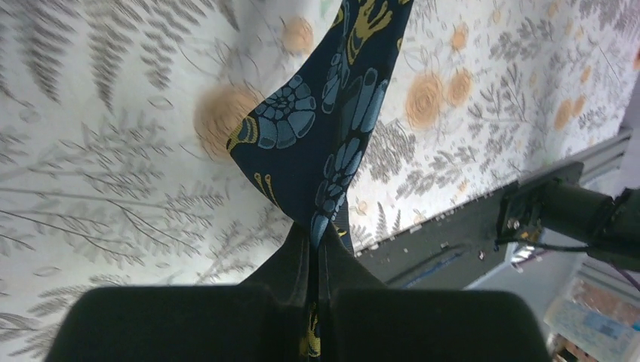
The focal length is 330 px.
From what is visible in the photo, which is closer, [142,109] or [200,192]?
[142,109]

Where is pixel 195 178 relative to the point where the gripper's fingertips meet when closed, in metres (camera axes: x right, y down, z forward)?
(-0.063, -0.022, 0.016)

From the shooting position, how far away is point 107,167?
0.466ft

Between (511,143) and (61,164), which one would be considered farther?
(511,143)

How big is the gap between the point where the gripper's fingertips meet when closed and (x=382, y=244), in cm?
13.6

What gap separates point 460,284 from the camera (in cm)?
37.4

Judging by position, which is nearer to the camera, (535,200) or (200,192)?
(200,192)

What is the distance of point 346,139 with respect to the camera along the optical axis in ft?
0.351

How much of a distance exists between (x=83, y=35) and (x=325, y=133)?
0.100 metres

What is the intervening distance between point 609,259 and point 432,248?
0.658ft

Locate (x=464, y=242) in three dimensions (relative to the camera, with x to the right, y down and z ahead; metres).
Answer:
(0.155, 0.063, 0.349)

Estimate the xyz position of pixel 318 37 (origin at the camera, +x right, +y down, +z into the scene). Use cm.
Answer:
(-0.2, -8.1, 17.8)

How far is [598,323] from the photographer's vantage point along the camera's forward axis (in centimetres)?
59.2

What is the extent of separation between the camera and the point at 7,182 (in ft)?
0.410

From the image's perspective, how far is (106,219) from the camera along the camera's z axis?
149mm

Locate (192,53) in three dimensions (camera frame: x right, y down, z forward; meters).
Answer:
(-0.058, -0.060, 0.146)

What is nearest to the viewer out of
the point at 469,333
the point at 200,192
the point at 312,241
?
the point at 469,333

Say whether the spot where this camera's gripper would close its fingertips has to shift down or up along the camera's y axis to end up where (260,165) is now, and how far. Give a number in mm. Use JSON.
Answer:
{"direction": "up", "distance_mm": 27}

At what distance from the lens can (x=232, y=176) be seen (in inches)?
6.95

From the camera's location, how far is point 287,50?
171 millimetres

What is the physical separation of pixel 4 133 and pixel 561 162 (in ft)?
1.782

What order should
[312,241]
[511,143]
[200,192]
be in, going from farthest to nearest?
[511,143]
[200,192]
[312,241]

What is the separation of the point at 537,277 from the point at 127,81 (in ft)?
2.050

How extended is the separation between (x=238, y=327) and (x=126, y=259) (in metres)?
0.157

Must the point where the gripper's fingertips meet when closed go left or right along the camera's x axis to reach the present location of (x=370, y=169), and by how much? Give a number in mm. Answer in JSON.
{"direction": "right", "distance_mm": 37}

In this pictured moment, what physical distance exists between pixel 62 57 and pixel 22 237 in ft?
0.248

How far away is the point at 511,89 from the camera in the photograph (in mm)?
307
